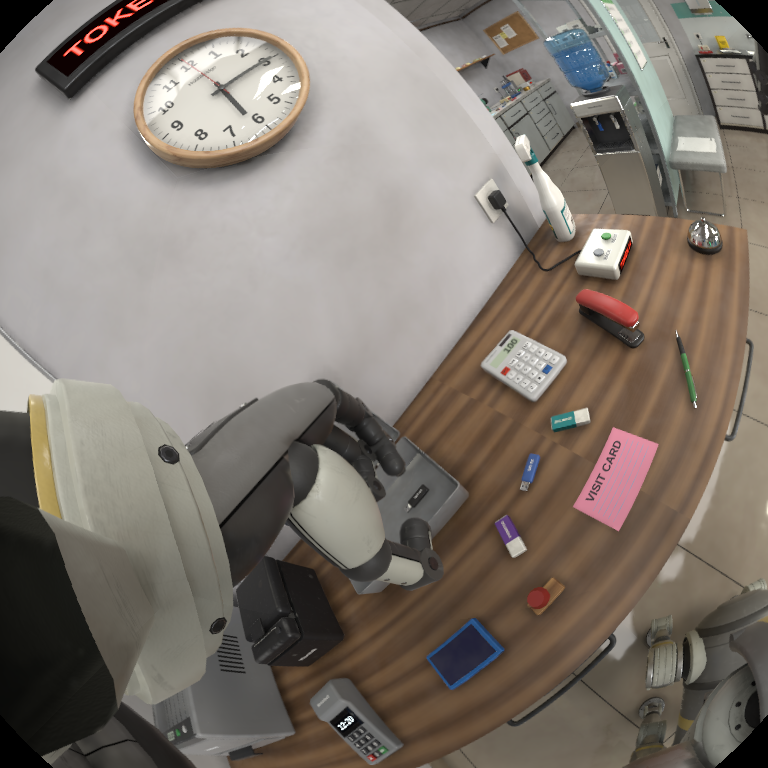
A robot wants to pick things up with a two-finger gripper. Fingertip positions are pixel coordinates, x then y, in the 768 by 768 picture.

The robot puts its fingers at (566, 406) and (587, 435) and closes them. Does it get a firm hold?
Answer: Yes

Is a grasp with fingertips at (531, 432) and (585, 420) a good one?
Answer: No

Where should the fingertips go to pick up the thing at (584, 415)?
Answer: [[568, 408], [572, 434]]

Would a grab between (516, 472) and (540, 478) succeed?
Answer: Yes

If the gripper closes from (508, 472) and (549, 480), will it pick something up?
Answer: Yes

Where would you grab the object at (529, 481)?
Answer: [[517, 469], [542, 474]]

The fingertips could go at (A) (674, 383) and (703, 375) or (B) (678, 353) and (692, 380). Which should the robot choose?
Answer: A

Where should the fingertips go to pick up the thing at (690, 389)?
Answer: [[673, 371], [698, 363]]

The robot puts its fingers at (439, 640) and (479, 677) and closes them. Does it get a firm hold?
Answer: Yes

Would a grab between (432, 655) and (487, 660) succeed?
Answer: No

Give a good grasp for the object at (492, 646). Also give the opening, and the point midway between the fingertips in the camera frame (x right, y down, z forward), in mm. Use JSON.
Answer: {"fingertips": [[446, 633], [483, 676]], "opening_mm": 90, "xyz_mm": [111, 373, 293]}

